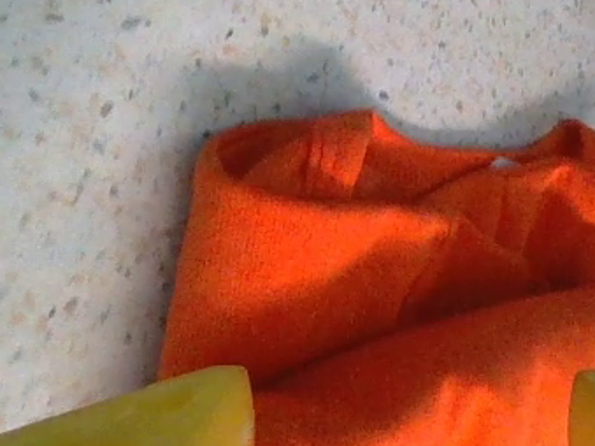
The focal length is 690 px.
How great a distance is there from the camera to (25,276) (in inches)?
5.62

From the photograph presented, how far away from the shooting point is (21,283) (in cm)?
14.3

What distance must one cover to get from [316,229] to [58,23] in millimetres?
66

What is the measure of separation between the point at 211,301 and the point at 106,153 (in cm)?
3.7

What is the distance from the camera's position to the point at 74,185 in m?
0.14

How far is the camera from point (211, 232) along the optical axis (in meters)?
0.15

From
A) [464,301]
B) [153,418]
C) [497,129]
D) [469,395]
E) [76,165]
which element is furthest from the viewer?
[497,129]

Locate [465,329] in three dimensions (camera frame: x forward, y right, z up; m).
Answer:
(0.179, 0.045, -0.028)

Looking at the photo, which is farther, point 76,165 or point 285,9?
point 285,9

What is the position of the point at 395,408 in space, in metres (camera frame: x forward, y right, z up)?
(0.157, 0.023, -0.042)

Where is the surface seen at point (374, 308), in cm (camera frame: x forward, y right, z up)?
(17.8, 2.0, -2.2)

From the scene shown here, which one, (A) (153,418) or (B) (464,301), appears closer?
(A) (153,418)

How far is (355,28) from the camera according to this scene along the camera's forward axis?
185 millimetres

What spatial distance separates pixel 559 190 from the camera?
242mm

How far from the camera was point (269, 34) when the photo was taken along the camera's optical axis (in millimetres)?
166

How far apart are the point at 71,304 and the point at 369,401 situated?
0.220 feet

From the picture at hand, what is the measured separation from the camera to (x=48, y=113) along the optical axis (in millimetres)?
137

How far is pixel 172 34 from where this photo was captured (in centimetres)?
14.9

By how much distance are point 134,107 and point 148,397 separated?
7.9 centimetres

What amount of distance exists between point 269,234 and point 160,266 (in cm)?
3.0

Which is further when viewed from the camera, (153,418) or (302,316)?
(302,316)

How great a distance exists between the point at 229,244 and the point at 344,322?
4.1 cm

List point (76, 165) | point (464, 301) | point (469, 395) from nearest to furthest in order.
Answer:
point (76, 165) → point (469, 395) → point (464, 301)
